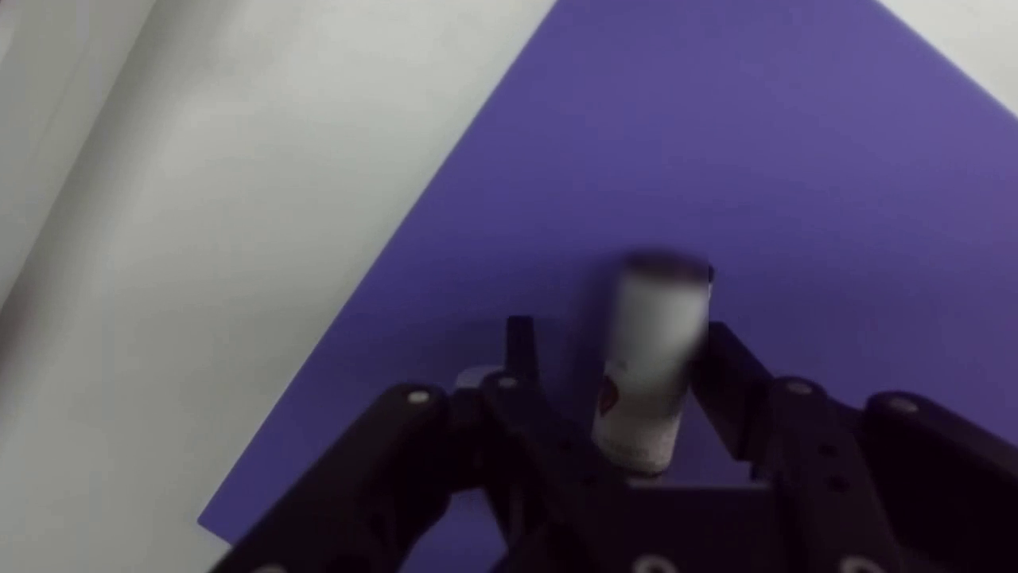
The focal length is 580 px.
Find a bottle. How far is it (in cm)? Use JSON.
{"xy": [648, 382], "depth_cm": 16.4}
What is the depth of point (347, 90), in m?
0.174
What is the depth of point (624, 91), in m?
0.165
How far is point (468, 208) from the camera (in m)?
0.178
